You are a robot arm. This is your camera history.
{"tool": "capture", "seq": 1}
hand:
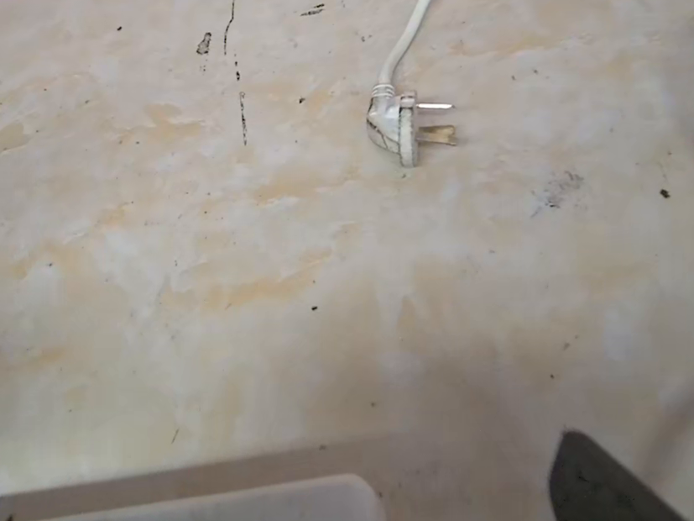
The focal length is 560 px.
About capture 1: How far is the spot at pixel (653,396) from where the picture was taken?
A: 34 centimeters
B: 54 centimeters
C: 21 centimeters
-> C
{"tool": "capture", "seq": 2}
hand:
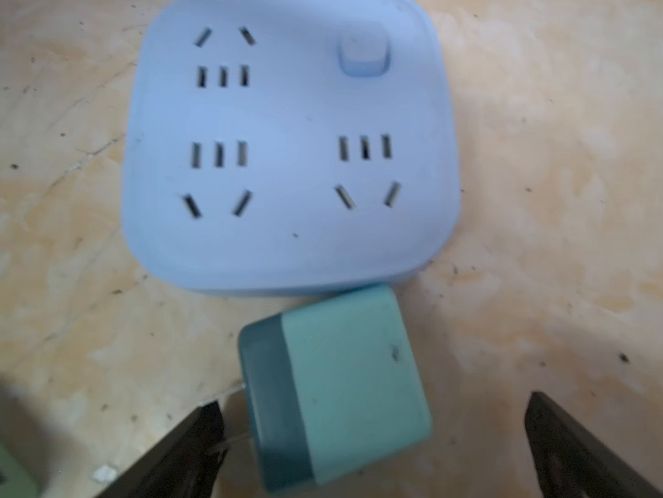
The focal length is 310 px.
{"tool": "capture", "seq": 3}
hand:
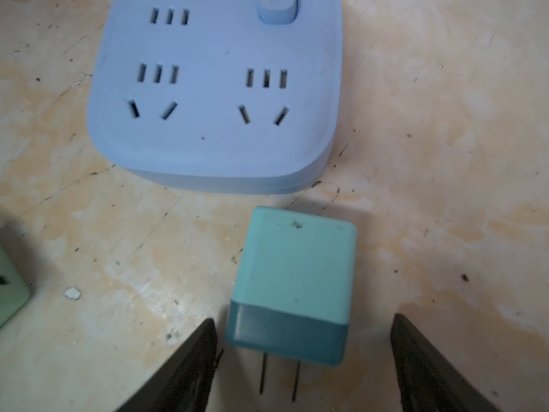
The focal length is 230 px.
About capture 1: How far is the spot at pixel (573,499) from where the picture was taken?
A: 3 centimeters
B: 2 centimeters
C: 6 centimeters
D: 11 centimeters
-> D
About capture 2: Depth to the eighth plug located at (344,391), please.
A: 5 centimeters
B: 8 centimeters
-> B
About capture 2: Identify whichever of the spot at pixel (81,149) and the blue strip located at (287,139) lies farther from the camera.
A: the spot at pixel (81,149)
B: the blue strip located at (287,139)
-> A
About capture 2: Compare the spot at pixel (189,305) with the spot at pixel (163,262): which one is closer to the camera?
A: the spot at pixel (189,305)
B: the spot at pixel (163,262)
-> B
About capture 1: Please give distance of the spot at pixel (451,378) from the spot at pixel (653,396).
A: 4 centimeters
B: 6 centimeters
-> B
